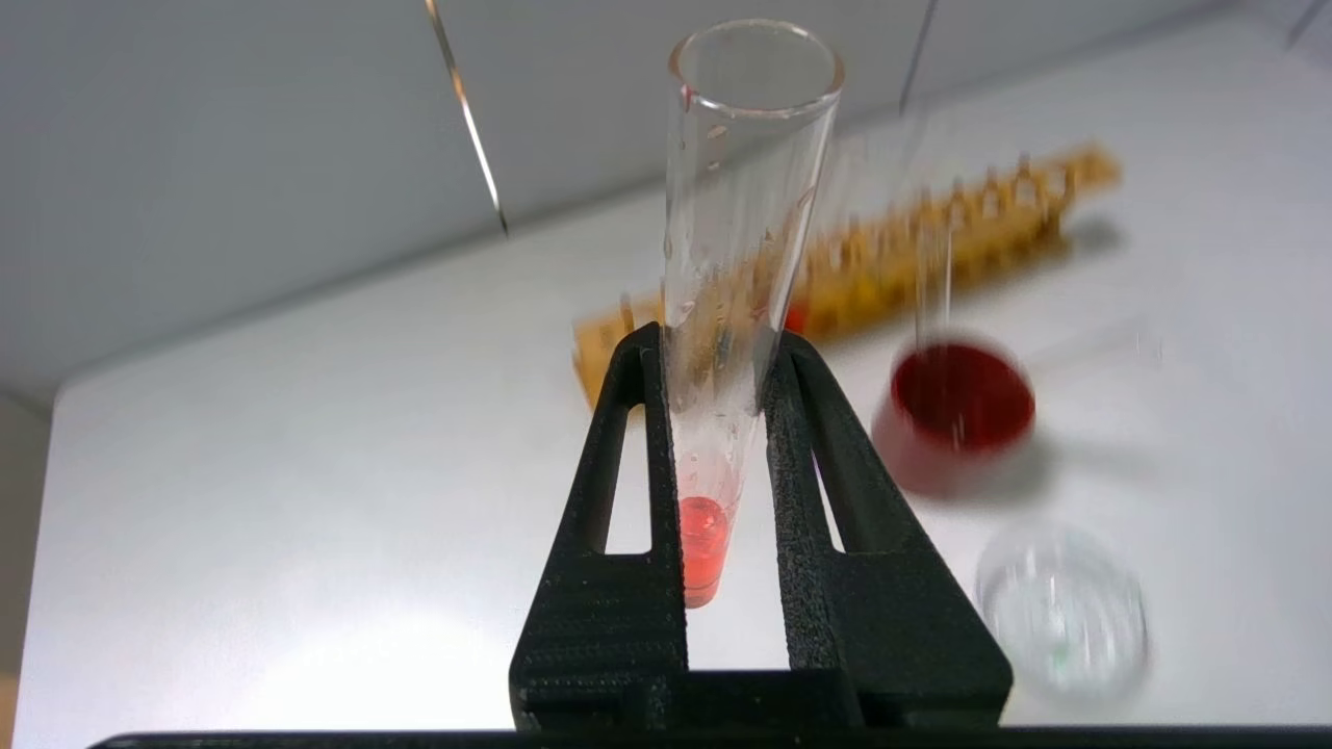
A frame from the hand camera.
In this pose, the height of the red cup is 8.7 cm.
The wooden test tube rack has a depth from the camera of 45.6 cm.
